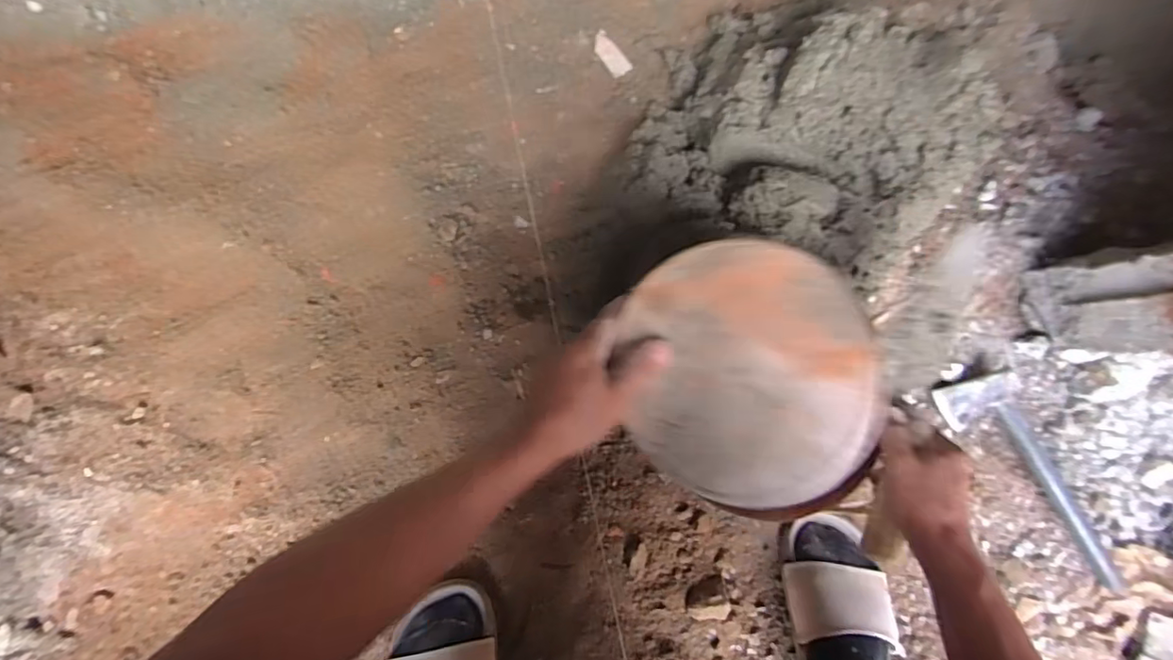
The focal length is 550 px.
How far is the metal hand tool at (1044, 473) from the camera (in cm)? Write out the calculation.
Edges: (996, 372), (1111, 591)
Physical size across the view ≈ 30.0 cm
Size in the image = √((1111 − 996)² + (591 − 372)²) = 247 px
Distance from the camera = focal length × physical size ÷ size in the image = 550 × 30.0 ÷ 247 = 66.8 cm
